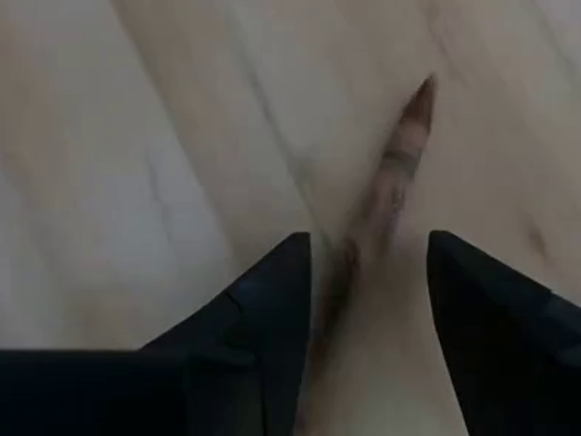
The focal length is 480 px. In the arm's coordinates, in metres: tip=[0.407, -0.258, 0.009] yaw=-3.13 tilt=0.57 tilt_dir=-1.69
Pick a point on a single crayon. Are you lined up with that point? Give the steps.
Single crayon: pixel (397, 168)
Where the gripper would land: (370, 251)
Gap right in the picture ≈ 0.006 m
Gap up in the picture ≈ 0.020 m
Picture right, in the arm's axes = (cos(yaw), sin(yaw)) = (cos(-3.13), sin(-3.13)) = (-1.000, -0.012)
Picture up, in the arm's axes = (-sin(yaw), cos(yaw)) = (0.012, -1.000)
Move = gap right × picture right + gap up × picture up = 0.006 × (-1.000, -0.012) + 0.020 × (0.012, -1.000) = (-0.006, -0.020) m
Target = tip + move = (0.407, -0.258) + (-0.006, -0.020) = (0.401, -0.278) m
Distance to move = √((-0.006)² + (-0.020)²) = 0.021 m
Lined up (within 0.02 m)? 0.021 ≥ 0.02, so no
